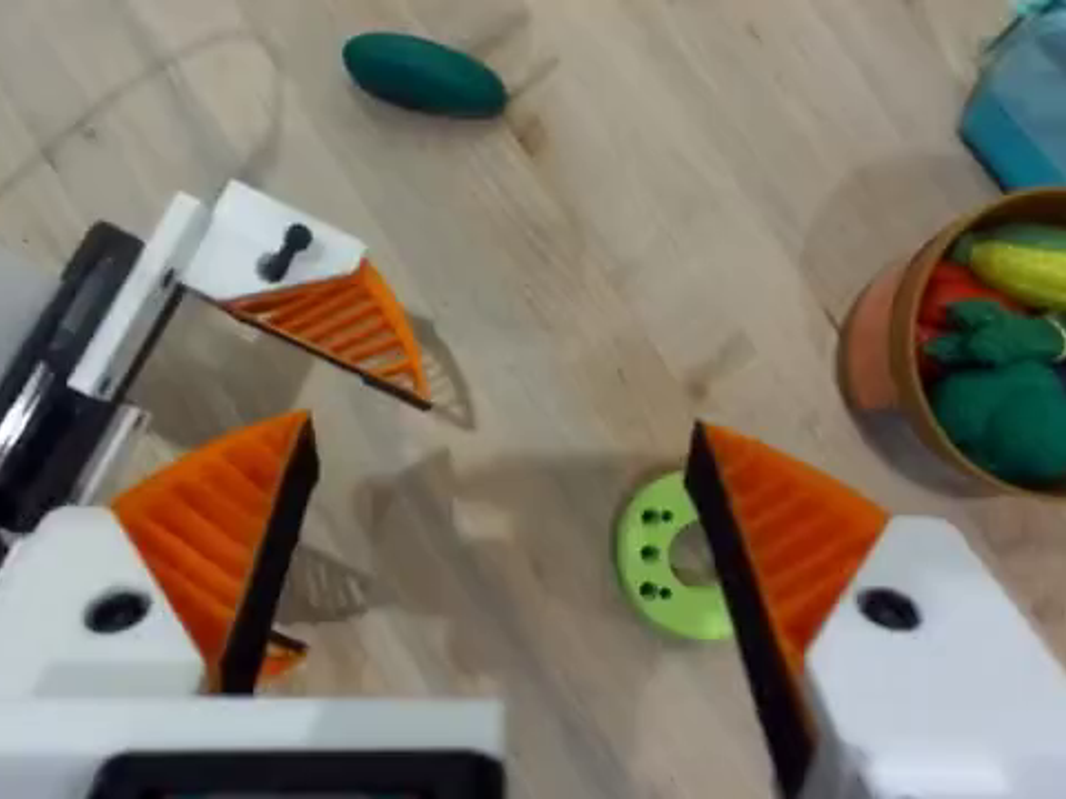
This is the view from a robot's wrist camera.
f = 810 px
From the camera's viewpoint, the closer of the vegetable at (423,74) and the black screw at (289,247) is the black screw.
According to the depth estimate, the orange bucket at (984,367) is 37.1 cm from the camera.
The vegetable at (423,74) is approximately 3.7 cm in width.
